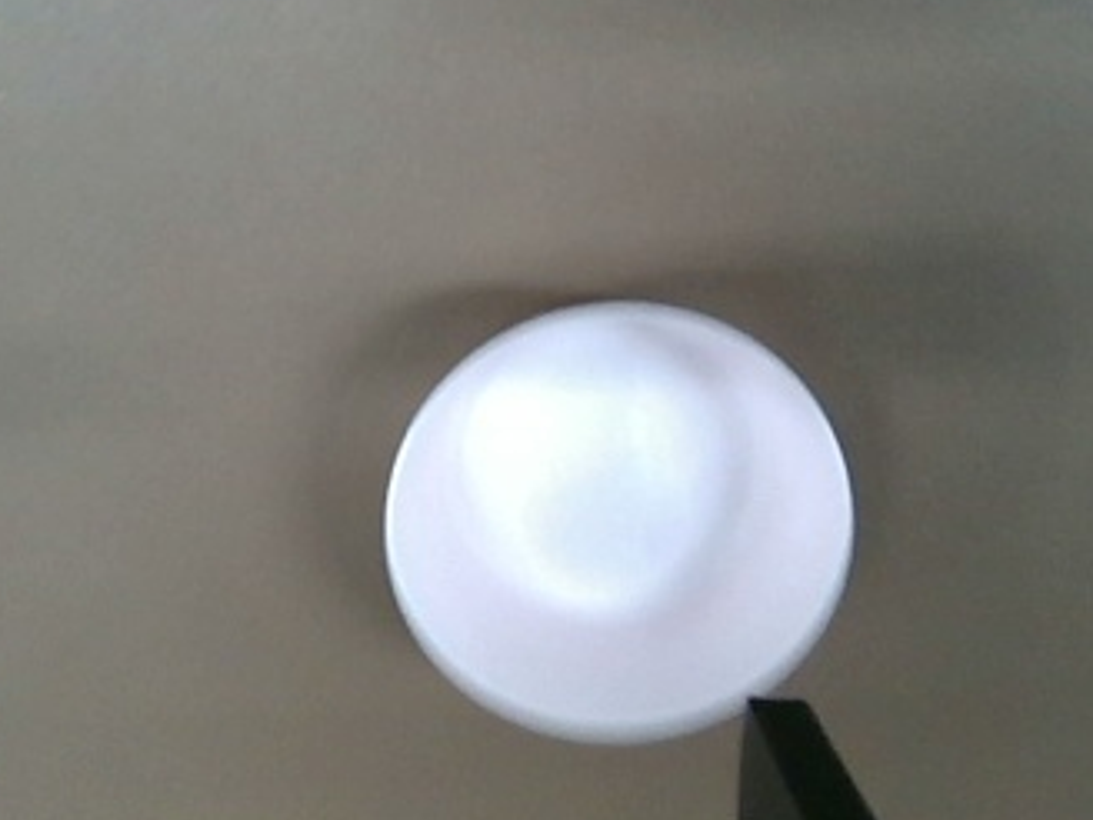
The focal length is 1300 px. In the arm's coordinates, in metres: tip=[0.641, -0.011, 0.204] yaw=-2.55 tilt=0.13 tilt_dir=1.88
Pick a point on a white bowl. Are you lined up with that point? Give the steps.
White bowl: at (621, 508)
Where the gripper would land: (433, 350)
Offset right in the picture ≈ 0.053 m
Offset up in the picture ≈ -0.048 m
Picture right, in the arm's axes = (cos(yaw), sin(yaw)) = (cos(-2.55), sin(-2.55)) = (-0.830, -0.558)
Picture up, in the arm's axes = (-sin(yaw), cos(yaw)) = (0.558, -0.830)
Move = offset right × picture right + offset up × picture up = 0.053 × (-0.830, -0.558) + (-0.048) × (0.558, -0.830) = (-0.071, 0.010) m
Target = tip + move = (0.641, -0.011) + (-0.071, 0.010) = (0.570, -0.001) m
Length of the move = √((-0.071)² + 0.010²) = 0.072 m
Lined up (within 0.02 m)? 0.072 ≥ 0.02, so no
